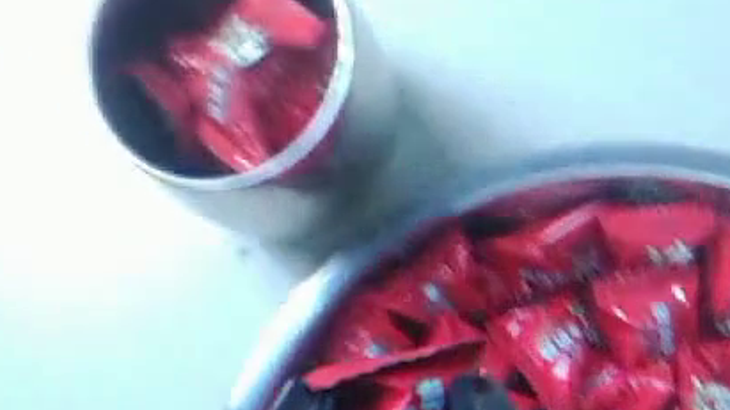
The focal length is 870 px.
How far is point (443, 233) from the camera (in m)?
0.237
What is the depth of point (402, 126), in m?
0.277
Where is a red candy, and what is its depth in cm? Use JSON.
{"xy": [643, 307], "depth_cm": 23.8}
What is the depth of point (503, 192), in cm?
23.4
